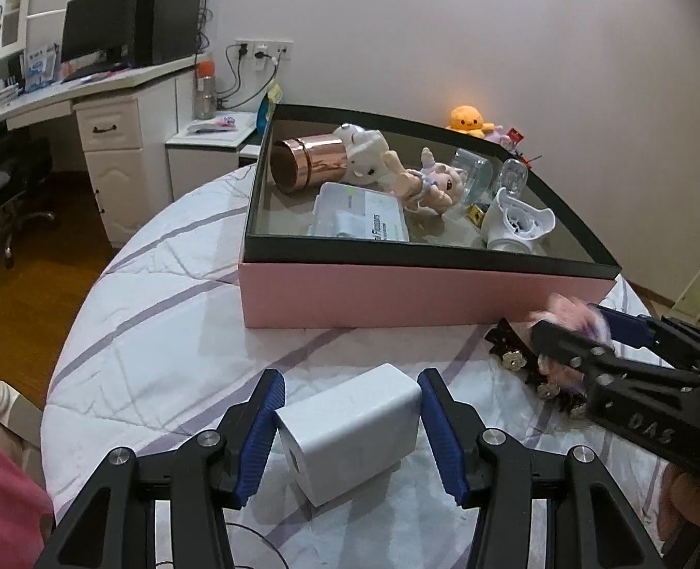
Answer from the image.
Find a striped sheet and give the pixel. (x=160, y=335)
How far does the camera sit from pixel (x=201, y=331)? Roughly is fine. Say it as you would aloud. Fifteen centimetres.
Along the optical axis, what's the offset from pixel (x=302, y=351) to pixel (x=572, y=167)? Roughly is fine. Say it as you would aloud. One hundred ten centimetres.
Find the white charger and give the pixel. (x=351, y=439)
